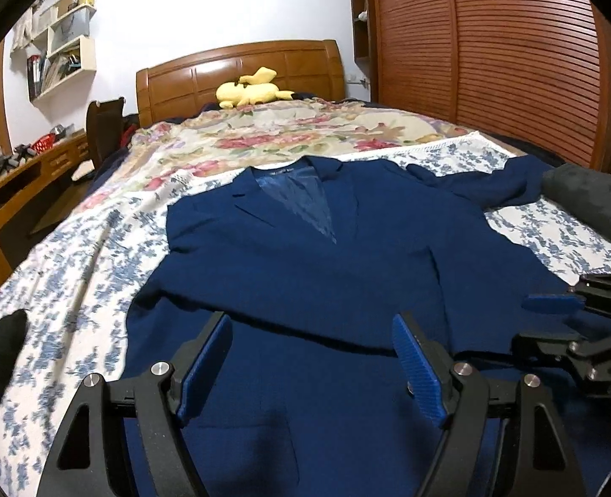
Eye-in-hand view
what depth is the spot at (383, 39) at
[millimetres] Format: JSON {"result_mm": 1127}
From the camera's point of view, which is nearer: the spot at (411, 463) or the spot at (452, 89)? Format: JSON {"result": "spot at (411, 463)"}
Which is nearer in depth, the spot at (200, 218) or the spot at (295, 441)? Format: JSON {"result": "spot at (295, 441)"}
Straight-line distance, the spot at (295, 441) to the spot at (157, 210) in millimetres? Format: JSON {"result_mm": 436}
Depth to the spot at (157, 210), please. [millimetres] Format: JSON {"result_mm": 417}
